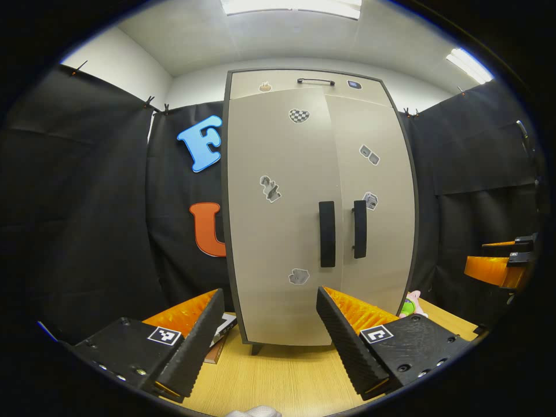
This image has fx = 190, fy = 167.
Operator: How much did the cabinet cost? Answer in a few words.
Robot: The photo can't tell.
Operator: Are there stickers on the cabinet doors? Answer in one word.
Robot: Yes
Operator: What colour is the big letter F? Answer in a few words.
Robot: Light blue
Operator: How much distance separates the camera from the surface at (120, 177)? Tell me briefly.
Robot: The depth is 60.3 centimetres.
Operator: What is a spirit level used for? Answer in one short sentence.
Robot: It is used to check whether a surface is level or upright.
